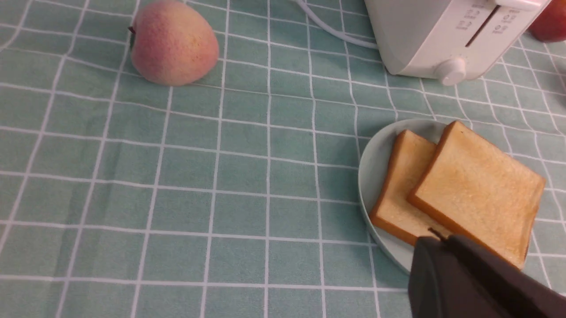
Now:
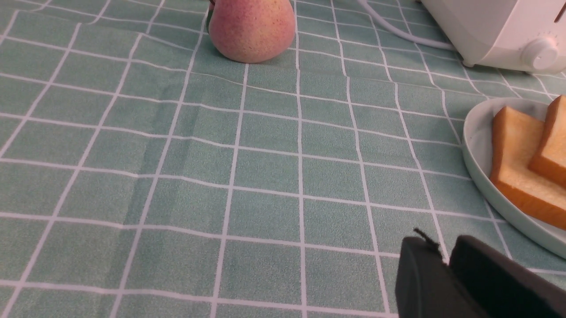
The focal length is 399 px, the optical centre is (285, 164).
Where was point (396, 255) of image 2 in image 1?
[283, 286]
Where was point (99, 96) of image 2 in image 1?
[24, 136]
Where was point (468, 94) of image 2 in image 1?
[380, 109]
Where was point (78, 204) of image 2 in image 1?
[13, 262]
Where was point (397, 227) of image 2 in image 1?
[288, 258]
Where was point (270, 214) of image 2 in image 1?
[180, 256]
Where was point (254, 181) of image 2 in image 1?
[169, 224]
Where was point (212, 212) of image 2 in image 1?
[129, 259]
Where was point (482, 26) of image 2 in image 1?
[401, 44]
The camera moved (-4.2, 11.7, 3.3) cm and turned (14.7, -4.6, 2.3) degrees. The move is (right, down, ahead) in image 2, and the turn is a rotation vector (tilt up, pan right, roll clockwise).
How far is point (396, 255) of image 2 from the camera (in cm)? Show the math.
Match in image 1: (283, 286)
Lens distortion: small
Without the rotation = (283, 286) rotated by (-14.7, 4.6, -2.3) degrees = (325, 410)
Shift in y = 410 - 255 = 155 px
Pixels from centre = 410 - 164 = 246 px
Depth = (focal length · move down - pixels from centre · move ahead) / shift = (399 · 11.7 - 246 · 3.3) / 155 = (4668.3 - 811.8) / 155 = 3856.5 / 155 = 24.9 cm
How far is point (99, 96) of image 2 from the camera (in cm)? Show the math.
Match in image 1: (24, 136)
Lens distortion: small
Without the rotation = (24, 136) rotated by (-14.7, 4.6, -2.3) degrees = (65, 248)
Shift in y = 248 - 96 = 152 px
Pixels from centre = 248 - 164 = 84 px
Depth = (focal length · move down - pixels from centre · move ahead) / shift = (399 · 11.7 - 84 · 3.3) / 152 = (4668.3 - 277.2) / 152 = 4391.1 / 152 = 28.9 cm
